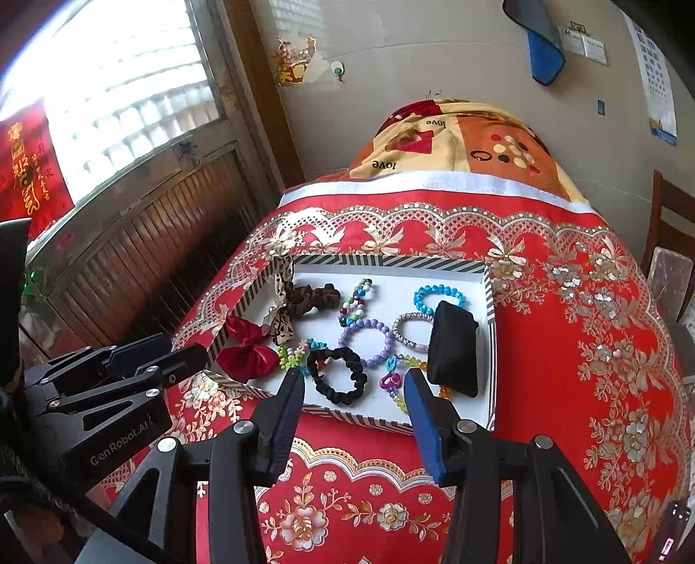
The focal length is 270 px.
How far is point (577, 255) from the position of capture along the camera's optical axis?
331mm

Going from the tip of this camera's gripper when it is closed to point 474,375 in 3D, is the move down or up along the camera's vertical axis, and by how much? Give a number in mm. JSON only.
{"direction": "down", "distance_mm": 28}

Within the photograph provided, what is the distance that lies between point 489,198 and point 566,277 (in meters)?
0.202

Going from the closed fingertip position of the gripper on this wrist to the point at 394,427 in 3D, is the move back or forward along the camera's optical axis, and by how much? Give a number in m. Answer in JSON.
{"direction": "forward", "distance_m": 0.085}

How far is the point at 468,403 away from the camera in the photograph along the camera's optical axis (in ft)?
0.773

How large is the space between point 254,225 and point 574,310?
0.825 meters

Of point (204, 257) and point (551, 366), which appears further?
point (204, 257)

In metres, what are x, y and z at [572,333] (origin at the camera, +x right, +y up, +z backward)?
(0.283, -0.033, -0.253)

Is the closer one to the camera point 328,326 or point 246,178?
point 328,326

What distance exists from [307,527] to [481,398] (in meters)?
0.209

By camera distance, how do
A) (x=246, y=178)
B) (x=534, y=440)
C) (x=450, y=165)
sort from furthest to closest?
(x=246, y=178) > (x=450, y=165) > (x=534, y=440)

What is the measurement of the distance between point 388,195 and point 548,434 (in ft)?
1.548

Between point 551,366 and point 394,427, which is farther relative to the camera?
point 551,366

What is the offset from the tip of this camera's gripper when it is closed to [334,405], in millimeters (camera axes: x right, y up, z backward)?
(-17, -66, -137)

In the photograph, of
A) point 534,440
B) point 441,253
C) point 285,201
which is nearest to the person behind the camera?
point 534,440

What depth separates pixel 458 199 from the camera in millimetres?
432

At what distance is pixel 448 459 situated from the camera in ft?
0.216

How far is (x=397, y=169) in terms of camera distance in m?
0.507

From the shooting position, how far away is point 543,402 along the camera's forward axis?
0.696ft

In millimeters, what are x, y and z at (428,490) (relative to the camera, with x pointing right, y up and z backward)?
(70, -161, -189)

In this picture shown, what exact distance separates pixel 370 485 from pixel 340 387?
0.362ft

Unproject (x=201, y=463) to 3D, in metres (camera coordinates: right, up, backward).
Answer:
(-0.044, -0.047, -0.061)

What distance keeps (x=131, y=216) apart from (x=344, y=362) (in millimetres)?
512

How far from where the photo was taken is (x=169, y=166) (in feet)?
1.447

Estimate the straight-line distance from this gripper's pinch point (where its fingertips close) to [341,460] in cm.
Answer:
14.7

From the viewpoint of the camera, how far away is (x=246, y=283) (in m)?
0.462

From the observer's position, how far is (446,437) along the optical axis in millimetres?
72
